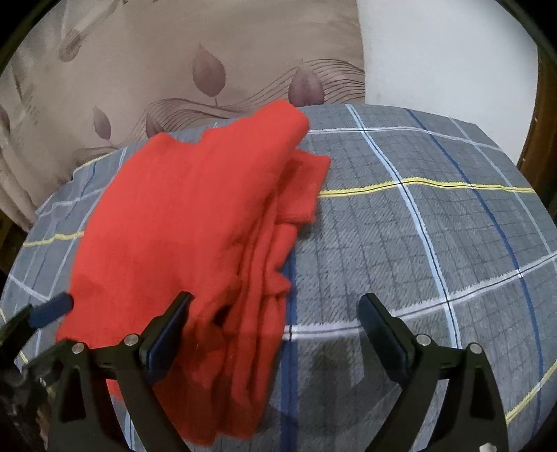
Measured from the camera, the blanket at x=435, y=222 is 14 centimetres away.
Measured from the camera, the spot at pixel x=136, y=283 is 11 centimetres away.
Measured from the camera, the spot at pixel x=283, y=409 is 8 centimetres away.
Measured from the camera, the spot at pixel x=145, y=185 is 15 centimetres away.
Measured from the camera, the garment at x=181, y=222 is 13 centimetres away.
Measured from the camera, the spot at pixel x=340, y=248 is 14 centimetres away.
